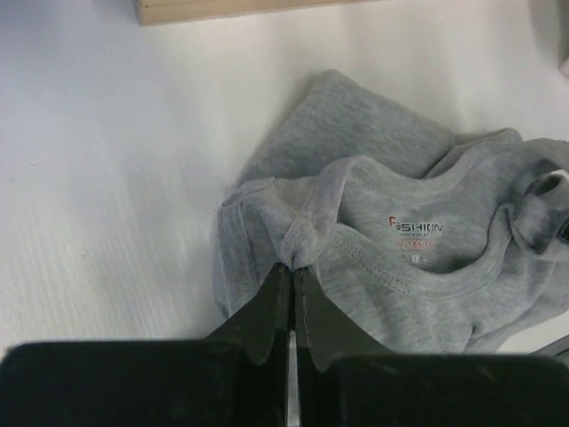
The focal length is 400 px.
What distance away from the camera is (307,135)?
0.23 meters

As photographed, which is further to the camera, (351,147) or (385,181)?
(351,147)

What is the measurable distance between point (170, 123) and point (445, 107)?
0.19 m

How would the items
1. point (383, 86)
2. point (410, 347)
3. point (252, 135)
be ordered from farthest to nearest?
point (383, 86) > point (252, 135) > point (410, 347)

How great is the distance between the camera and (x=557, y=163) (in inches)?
8.14

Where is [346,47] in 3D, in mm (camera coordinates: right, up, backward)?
(40, 108, -259)

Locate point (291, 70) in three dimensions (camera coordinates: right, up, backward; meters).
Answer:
(0.004, 0.088, -0.246)

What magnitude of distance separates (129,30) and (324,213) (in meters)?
0.15

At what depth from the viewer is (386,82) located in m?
0.27

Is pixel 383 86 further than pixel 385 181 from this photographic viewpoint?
Yes

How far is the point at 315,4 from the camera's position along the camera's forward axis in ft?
0.81

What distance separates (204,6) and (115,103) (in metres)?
0.07

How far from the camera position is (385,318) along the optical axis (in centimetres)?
18.9

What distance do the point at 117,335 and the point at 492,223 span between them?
0.709 feet

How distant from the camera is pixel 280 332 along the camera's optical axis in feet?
0.27

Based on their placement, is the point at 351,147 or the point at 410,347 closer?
the point at 410,347

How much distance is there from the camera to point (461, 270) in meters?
0.21

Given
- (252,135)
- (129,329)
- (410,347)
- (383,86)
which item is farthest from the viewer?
(383,86)

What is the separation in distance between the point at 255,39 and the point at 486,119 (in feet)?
0.61

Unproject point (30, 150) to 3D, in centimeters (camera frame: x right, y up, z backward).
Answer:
(-12.6, 3.1, -19.8)

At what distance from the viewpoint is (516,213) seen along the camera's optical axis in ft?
0.72

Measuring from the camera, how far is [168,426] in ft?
0.10

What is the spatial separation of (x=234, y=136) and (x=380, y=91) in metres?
0.11
